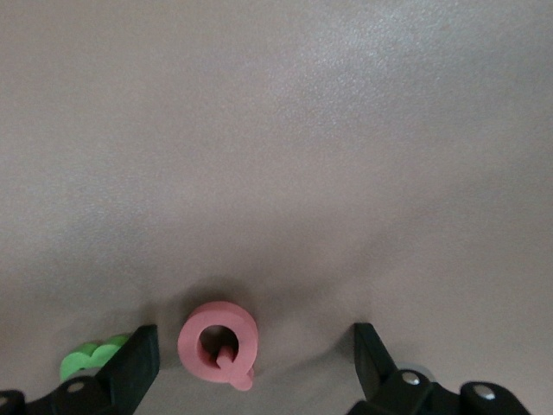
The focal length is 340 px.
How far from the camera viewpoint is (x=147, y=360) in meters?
0.136

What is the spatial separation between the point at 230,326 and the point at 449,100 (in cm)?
12.6

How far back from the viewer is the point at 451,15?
5.05 inches

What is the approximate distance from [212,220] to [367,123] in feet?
0.243

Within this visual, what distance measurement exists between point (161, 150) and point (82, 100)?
0.037 m

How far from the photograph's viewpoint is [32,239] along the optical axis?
139 millimetres

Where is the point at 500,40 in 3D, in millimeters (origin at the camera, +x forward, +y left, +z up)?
(129, -87, 66)

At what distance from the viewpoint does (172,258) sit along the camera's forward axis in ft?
0.460

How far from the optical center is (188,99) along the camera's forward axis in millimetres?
132

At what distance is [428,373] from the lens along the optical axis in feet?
0.455

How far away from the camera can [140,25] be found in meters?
0.129

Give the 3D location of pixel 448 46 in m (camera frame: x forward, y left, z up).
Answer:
(0.130, -0.067, 0.064)

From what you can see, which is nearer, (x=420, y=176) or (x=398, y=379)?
(x=398, y=379)

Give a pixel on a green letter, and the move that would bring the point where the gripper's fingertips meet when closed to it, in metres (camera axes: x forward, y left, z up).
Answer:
[87,360], offset (-0.027, 0.068, -0.003)

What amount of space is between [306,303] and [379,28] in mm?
115

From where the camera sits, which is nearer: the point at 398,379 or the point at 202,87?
the point at 398,379

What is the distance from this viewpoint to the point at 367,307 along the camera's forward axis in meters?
0.143
